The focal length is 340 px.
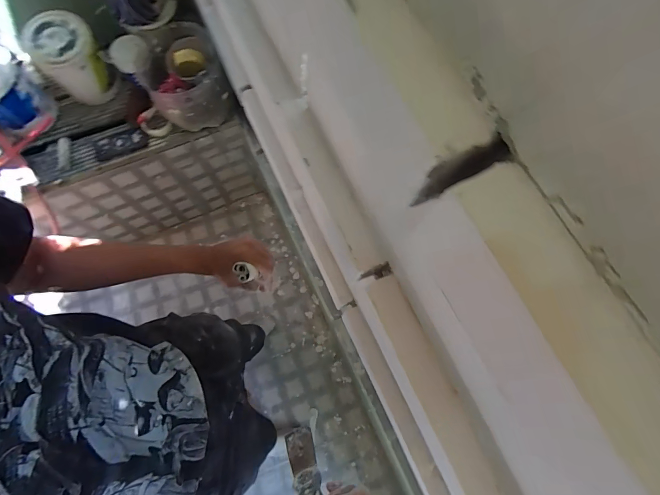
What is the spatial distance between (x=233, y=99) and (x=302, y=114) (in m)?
0.688

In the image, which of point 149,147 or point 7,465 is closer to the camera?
point 7,465

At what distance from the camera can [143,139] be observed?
1.068 metres

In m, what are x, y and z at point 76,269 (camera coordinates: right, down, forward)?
(-0.349, 0.030, 0.456)

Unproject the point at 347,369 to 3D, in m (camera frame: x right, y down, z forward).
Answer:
(0.071, 0.529, 1.449)

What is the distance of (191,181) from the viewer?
1304 millimetres

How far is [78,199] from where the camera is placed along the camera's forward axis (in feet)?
3.632

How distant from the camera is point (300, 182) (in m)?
0.773

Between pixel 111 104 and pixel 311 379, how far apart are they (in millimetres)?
1266

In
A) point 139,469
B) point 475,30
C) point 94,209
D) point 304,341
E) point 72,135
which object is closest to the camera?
point 475,30

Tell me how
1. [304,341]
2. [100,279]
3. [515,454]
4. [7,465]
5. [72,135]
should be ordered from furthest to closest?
1. [304,341]
2. [72,135]
3. [100,279]
4. [515,454]
5. [7,465]

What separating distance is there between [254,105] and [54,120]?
0.688 m

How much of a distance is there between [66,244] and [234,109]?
31.70 inches

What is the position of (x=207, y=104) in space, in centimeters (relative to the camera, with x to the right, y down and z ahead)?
(-36.8, -42.8, 100.3)

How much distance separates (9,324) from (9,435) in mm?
76

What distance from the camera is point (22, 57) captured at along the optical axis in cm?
102.5

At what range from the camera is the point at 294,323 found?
1489 millimetres

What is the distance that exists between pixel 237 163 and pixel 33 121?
0.633 m

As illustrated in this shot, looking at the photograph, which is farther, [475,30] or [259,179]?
[259,179]

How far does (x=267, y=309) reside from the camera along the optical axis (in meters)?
1.501

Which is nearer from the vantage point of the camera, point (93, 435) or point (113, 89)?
point (93, 435)

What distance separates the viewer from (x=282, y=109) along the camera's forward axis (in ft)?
1.751

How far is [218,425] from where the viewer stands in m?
0.494
